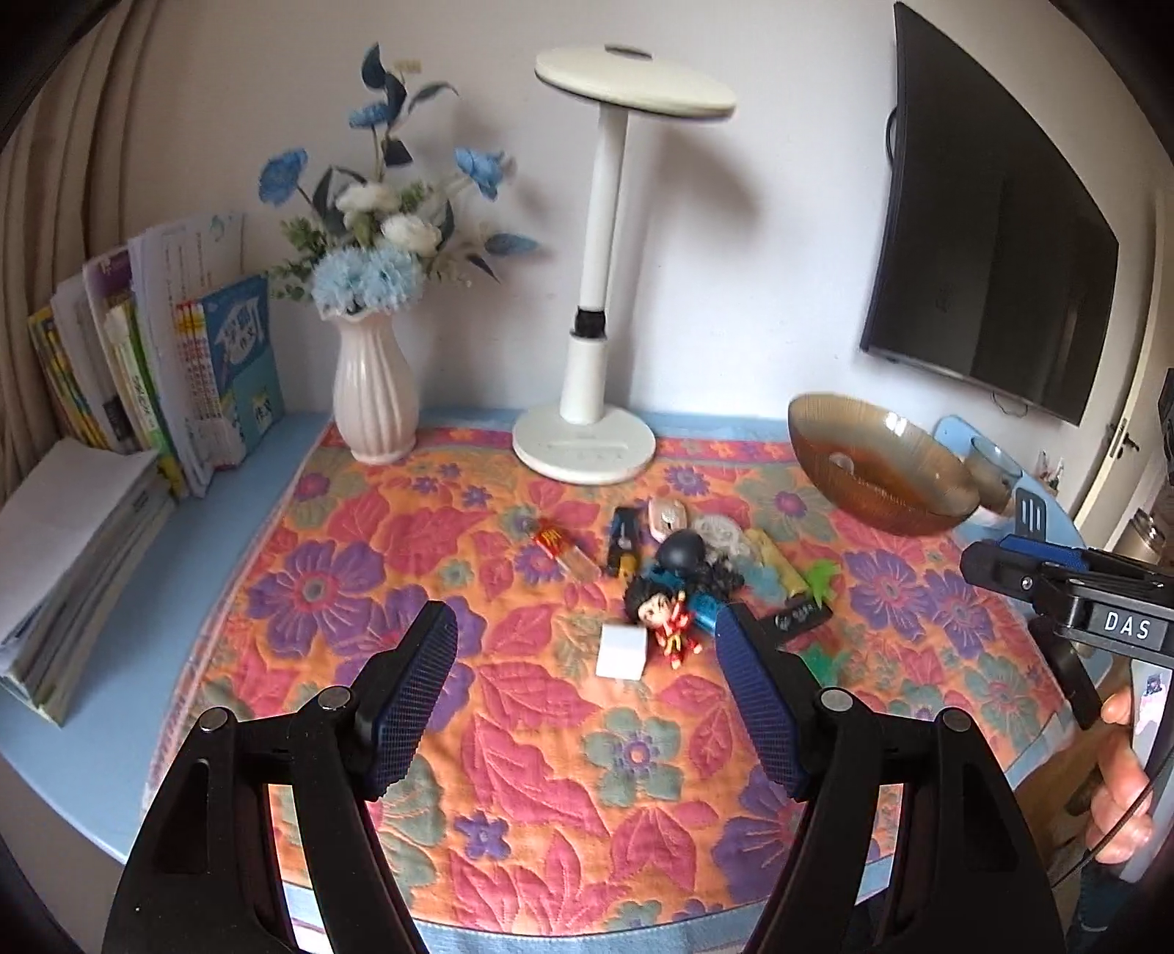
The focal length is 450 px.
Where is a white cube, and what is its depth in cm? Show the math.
Location: (624, 649)
Edges: (598, 647), (647, 655)
Size in pixels = sqrt((647 - 598)^2 + (655 - 647)^2) = 50 px
Actual size: about 3.0 cm
Distance = focal length * actual size / size in pixels = 450 * 3.0 / 50 = 27.0 cm
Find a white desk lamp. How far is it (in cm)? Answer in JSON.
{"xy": [587, 448], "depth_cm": 47.1}
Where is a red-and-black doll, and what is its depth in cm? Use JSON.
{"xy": [664, 616], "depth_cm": 29.0}
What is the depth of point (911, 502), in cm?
46.8
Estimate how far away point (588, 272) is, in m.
0.422
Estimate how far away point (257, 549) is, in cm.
31.2
